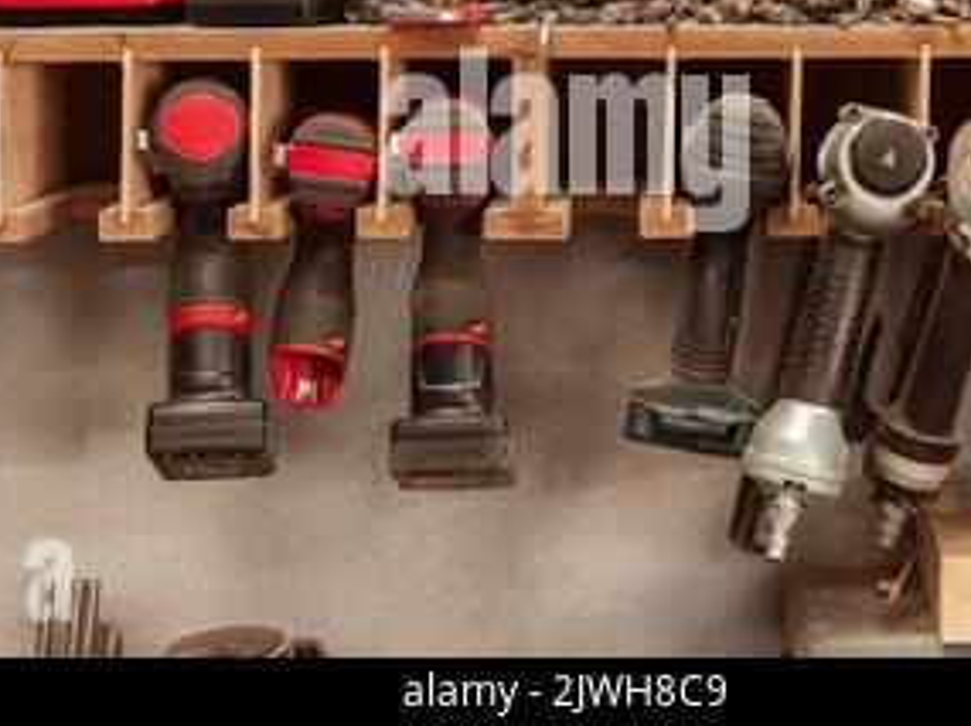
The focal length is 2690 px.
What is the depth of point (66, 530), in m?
1.62
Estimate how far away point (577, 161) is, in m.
1.51
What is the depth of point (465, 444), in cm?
141.7
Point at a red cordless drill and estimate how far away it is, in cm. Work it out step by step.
Pixel: (206, 298)
Edges: (199, 83), (216, 478)
Apparent size = sqrt((216 - 199)^2 + (478 - 83)^2) = 395 px
Actual size ≈ 21.0 cm
Distance from the camera = focal length * actual size / apparent size = 2690 * 21.0 / 395 = 143.0 cm
